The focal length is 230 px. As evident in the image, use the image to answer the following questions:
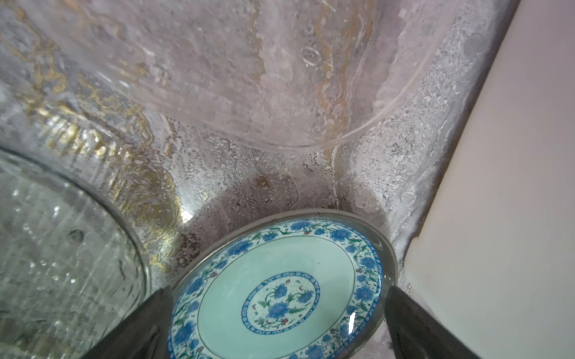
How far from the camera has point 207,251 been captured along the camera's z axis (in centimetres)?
11.0

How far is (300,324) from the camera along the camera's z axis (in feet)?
0.559

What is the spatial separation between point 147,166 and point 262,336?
0.134 meters

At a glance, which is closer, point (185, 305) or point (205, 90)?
point (205, 90)

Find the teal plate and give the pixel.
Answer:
[237, 321]

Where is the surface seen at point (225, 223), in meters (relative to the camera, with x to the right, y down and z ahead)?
(-0.033, 0.021, 0.119)

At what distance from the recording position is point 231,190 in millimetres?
113

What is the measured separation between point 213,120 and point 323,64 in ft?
0.178

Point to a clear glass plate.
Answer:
(27,251)

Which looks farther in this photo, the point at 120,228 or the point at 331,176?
the point at 331,176

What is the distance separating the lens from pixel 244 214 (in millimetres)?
121

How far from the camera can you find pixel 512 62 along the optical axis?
116mm

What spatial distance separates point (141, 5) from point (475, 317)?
205 millimetres

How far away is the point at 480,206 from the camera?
0.420 ft

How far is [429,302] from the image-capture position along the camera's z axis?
0.165 metres

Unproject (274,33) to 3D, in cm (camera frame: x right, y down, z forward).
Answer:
(-0.5, -5.5, 9.0)

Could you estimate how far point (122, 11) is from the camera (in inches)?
2.85

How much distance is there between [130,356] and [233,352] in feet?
0.351

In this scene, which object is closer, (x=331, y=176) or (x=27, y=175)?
(x=27, y=175)
